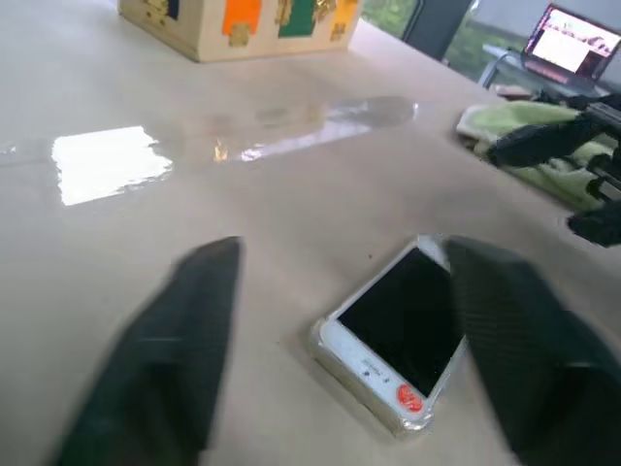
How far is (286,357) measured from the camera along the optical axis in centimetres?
15.2

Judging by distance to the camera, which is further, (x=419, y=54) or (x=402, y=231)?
(x=419, y=54)

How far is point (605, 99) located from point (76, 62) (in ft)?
1.202

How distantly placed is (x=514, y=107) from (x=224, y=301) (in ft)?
1.369

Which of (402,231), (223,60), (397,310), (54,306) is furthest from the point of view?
(223,60)

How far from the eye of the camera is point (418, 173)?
1.011 feet

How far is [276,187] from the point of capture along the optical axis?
9.22 inches

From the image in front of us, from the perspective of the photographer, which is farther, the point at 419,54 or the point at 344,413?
the point at 419,54

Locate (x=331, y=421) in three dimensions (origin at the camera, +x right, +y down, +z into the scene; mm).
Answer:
(7, 68, 138)

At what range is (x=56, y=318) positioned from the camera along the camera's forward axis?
13.4 cm

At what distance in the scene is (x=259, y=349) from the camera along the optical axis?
0.150 metres

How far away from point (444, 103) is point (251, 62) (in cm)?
24.5

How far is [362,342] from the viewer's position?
161 mm

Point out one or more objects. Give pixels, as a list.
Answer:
- clear plastic phone case (385,419)

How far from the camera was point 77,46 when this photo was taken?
303mm

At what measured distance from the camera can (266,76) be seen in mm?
366

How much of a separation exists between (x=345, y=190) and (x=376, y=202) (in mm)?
22

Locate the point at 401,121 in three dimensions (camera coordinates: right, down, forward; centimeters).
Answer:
(8.9, -11.3, 38.3)
